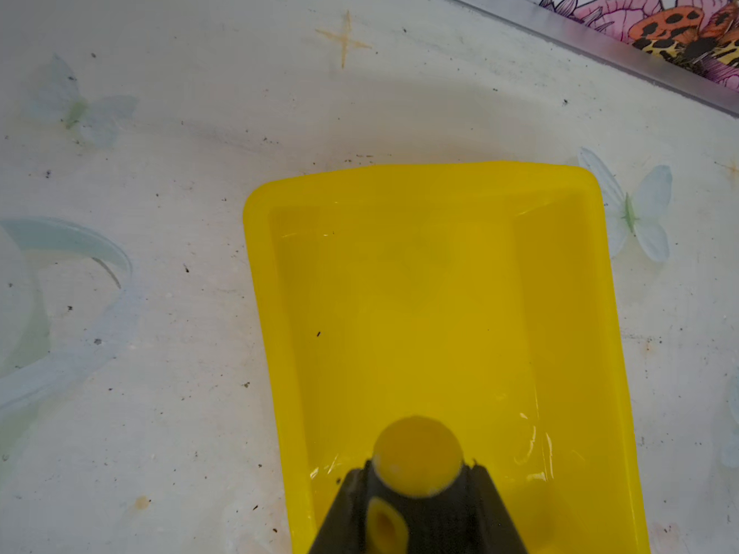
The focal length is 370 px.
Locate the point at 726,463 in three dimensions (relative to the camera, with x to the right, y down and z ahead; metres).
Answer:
(0.318, 0.156, 0.294)

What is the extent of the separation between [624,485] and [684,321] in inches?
7.52

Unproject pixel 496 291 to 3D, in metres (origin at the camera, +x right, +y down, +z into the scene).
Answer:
(0.088, 0.009, 0.249)

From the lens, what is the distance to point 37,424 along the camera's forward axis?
0.198 meters

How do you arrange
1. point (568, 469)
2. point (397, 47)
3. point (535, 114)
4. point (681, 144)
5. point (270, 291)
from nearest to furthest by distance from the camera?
point (270, 291)
point (568, 469)
point (397, 47)
point (535, 114)
point (681, 144)

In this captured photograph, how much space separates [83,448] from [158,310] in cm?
6.8

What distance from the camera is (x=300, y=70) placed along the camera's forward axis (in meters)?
0.235

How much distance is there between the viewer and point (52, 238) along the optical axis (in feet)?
0.669

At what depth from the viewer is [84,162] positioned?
0.209 m

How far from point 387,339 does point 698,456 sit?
297mm

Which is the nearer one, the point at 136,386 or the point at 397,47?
the point at 136,386

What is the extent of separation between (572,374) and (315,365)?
15.1cm

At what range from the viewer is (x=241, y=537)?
211mm

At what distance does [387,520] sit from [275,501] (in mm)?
174

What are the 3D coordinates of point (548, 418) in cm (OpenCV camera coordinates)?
(12.1, 8.8, 23.7)

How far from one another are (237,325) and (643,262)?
1.020ft

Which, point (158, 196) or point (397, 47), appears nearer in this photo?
point (158, 196)

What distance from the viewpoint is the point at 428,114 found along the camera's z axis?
0.252 m

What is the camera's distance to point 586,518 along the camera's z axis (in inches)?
8.39

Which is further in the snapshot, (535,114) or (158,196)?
(535,114)

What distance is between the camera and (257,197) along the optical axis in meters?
0.151

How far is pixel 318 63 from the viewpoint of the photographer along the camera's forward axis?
0.782 feet

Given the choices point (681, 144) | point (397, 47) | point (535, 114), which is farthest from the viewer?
point (681, 144)
